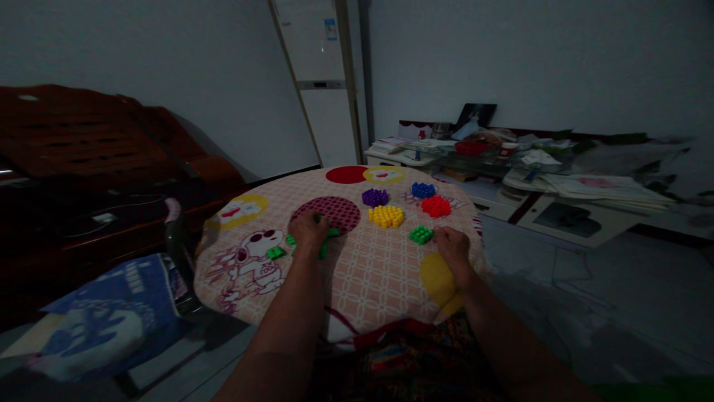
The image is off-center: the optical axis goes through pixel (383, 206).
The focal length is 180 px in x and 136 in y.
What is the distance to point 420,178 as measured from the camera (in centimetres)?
77.2

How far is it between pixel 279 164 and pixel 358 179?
1.31m

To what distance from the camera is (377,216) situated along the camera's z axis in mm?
491

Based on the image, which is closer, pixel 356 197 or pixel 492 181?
pixel 356 197

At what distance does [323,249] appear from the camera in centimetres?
41.4

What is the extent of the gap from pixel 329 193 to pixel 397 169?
0.37m

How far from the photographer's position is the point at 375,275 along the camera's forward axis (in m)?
0.37

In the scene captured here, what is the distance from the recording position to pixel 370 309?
31.4 centimetres

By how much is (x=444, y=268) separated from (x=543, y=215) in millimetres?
1030

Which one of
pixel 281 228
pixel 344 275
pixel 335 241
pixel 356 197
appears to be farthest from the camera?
pixel 356 197

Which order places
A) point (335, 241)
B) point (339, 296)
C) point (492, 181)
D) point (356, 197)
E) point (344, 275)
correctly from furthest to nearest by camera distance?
1. point (492, 181)
2. point (356, 197)
3. point (335, 241)
4. point (344, 275)
5. point (339, 296)

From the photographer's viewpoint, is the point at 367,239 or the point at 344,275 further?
the point at 367,239

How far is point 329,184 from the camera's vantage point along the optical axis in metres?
0.74

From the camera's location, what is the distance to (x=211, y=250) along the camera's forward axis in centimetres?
45.1

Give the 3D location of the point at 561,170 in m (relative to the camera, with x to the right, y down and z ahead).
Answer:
(0.930, -0.248, 0.916)

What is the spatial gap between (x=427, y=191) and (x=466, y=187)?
84.7 cm

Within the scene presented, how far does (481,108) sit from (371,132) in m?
1.07

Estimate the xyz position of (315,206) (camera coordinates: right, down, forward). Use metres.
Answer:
(-0.235, 0.000, 0.601)

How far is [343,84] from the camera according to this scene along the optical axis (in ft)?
4.15

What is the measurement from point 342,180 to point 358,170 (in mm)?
121

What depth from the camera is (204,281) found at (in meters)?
0.38

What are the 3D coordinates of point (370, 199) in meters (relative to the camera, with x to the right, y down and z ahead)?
(-0.043, -0.029, 0.577)

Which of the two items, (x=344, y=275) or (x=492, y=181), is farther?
(x=492, y=181)
